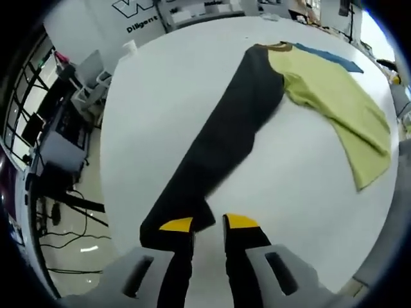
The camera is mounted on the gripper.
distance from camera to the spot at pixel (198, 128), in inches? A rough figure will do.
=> 7 inches
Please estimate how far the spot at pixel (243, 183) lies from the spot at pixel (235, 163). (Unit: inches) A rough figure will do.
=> 1 inch
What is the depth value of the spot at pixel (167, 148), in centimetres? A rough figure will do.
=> 17 centimetres
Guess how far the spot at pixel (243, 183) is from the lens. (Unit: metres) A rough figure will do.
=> 0.14 metres
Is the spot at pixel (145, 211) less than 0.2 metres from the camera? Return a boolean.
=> true
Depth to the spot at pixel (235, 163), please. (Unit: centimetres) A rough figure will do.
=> 14 centimetres
